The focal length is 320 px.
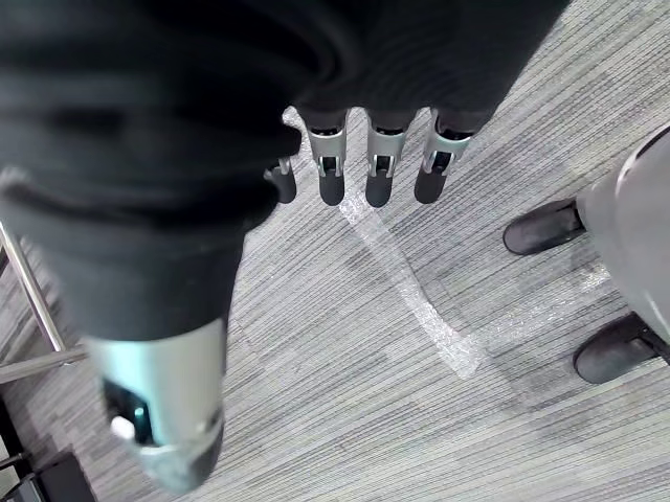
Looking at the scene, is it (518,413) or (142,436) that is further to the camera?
(518,413)

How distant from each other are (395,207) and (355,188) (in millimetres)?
91

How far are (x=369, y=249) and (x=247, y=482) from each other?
2.195 feet

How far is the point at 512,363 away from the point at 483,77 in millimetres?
609

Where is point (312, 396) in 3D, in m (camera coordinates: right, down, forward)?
(-0.033, 0.302, 0.714)

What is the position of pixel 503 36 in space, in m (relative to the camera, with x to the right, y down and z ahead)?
(0.036, -0.047, 0.064)

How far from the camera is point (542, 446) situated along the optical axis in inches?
21.51

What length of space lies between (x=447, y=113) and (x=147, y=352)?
0.11 meters

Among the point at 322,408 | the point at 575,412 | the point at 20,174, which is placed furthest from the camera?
the point at 322,408

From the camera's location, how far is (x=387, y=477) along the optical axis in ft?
2.15

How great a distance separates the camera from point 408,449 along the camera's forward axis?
63.7 cm

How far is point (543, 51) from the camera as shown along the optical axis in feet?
1.62

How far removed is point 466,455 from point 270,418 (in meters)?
0.43

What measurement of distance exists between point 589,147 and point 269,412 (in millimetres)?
820

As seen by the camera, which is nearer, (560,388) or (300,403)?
(560,388)

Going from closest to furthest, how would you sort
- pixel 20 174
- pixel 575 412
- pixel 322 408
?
pixel 20 174
pixel 575 412
pixel 322 408

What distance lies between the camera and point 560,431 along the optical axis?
53.6 cm

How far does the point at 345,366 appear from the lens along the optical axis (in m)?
0.68

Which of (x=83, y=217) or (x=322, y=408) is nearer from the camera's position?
(x=83, y=217)

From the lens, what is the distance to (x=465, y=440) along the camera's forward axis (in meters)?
0.60

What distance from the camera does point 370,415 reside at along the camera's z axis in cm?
66.5

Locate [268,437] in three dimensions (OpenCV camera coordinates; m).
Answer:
(-0.142, 0.423, 0.765)

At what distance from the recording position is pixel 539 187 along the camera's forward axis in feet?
1.71
